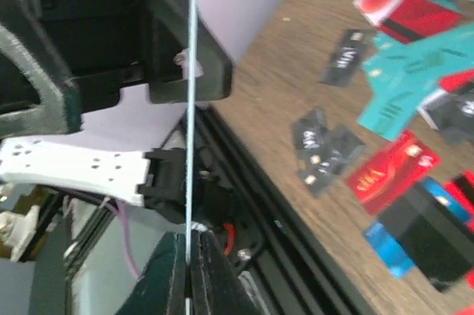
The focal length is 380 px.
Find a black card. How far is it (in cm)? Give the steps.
Pixel: (349, 52)
Edge pixels: (334, 85), (358, 30)
Apparent size = sqrt((358 - 334)^2 + (85 - 30)^2) = 60 px
Actual size: about 8.2 cm
Distance from the camera = focal length * actual size / apparent size = 380 * 8.2 / 60 = 51.9 cm
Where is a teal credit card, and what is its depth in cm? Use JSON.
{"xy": [405, 74], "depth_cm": 41.5}
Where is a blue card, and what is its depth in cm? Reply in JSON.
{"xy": [389, 251], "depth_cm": 35.0}
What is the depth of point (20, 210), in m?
1.466
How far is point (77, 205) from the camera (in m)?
1.152
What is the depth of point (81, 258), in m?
0.953
